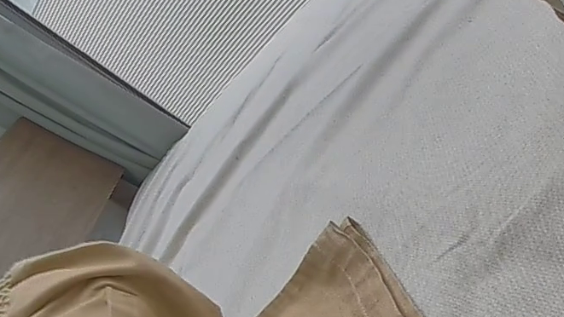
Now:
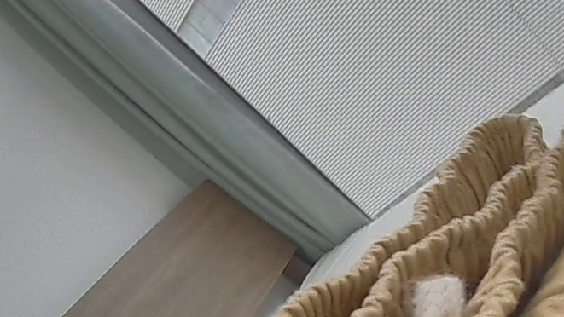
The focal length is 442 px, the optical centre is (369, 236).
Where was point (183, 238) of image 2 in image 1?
[2, 178]
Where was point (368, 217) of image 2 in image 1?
[186, 126]
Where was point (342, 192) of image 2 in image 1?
[160, 106]
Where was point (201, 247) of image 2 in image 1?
[21, 184]
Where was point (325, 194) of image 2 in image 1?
[144, 112]
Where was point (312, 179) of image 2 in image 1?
[123, 95]
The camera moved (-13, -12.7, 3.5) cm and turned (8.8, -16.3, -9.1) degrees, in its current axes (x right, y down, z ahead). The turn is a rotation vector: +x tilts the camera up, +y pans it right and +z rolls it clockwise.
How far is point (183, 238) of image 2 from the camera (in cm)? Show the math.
Same point in image 1: (2, 178)
Lens distortion: too large to triangulate
Depth ≈ 125.9 cm
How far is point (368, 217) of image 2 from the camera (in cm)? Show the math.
Same point in image 1: (186, 126)
Lens distortion: too large to triangulate
Depth ≈ 142.7 cm
